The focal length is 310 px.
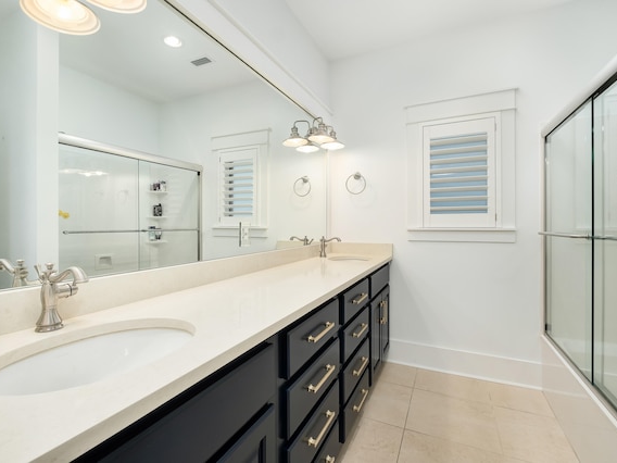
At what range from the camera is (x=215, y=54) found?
1495 mm

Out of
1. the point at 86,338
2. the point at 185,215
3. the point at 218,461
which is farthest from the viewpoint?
the point at 185,215

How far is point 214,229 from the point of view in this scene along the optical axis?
151cm

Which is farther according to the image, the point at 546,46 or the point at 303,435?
the point at 546,46

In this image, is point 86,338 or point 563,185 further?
point 563,185

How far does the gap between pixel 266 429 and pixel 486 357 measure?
6.95 feet

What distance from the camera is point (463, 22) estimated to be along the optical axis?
7.53ft

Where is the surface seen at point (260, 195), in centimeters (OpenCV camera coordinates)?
(-31, -23, 193)

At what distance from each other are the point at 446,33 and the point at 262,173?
1.85 metres

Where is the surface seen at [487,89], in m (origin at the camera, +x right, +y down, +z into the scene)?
(1.32, -1.05, 2.29)

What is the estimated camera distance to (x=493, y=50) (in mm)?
2274

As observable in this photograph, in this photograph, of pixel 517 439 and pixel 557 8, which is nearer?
pixel 517 439

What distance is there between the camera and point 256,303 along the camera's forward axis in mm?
1064

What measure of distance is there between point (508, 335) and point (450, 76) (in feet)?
6.56

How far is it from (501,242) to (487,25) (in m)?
1.61

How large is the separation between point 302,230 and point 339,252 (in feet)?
1.60

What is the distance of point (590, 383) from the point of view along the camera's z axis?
148 centimetres

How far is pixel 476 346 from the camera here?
2.34 meters

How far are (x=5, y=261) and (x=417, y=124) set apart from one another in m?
2.56

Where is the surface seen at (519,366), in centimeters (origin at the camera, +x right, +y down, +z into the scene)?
(151, 97, 221)

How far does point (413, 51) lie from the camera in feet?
8.23

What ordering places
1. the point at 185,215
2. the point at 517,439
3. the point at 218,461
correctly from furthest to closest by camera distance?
1. the point at 517,439
2. the point at 185,215
3. the point at 218,461

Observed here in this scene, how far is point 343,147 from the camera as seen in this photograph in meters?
2.60
